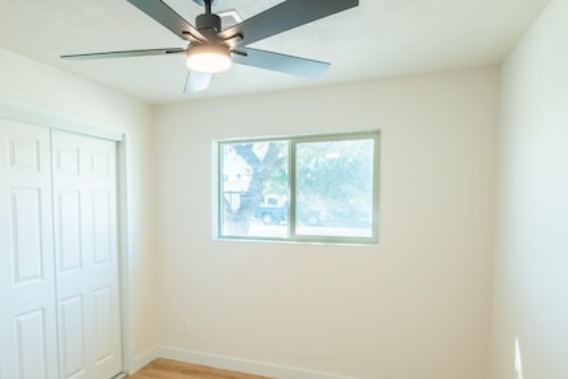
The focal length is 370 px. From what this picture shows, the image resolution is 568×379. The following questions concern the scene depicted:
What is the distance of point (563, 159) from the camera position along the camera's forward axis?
5.82 ft

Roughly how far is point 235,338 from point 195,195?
54.0 inches

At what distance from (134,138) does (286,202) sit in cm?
146

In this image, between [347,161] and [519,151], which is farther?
[347,161]

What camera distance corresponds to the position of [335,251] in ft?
10.0

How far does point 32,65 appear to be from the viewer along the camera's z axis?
2.26 meters

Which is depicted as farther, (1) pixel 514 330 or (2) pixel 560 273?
(1) pixel 514 330

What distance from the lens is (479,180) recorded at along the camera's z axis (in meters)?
2.82

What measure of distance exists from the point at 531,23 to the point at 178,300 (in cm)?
319

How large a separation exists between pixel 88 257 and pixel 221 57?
2048 mm

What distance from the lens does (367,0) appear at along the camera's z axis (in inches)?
72.6

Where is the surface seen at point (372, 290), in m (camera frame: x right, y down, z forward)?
(0.67, 0.80, 2.97)

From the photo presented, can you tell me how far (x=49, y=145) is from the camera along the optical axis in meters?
2.39

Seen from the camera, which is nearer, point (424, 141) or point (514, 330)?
point (514, 330)

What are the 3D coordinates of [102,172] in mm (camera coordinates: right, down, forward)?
(-1498, -138, 2902)

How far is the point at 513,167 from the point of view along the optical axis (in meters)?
2.44

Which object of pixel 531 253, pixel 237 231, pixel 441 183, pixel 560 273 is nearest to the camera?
pixel 560 273

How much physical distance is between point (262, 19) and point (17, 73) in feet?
5.65

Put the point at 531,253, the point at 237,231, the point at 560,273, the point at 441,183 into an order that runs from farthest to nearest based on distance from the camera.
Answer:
the point at 237,231
the point at 441,183
the point at 531,253
the point at 560,273

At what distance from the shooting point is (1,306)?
1.99 metres

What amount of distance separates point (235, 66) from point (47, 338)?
2.27m

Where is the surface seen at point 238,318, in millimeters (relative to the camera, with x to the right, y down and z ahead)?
(-416, 1175, 3256)

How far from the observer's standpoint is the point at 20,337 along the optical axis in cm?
209
